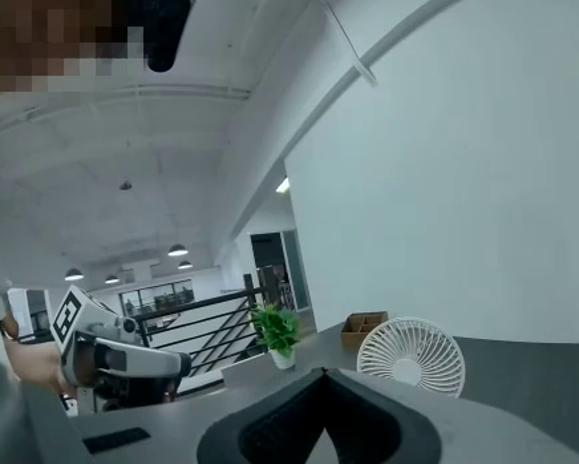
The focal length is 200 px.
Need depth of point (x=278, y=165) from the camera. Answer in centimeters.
191.9 cm
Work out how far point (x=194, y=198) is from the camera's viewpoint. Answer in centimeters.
482.5 cm
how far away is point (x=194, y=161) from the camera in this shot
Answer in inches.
145.3 in
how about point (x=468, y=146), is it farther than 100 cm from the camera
no
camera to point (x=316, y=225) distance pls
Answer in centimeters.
142.6 cm
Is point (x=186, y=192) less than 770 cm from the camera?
yes
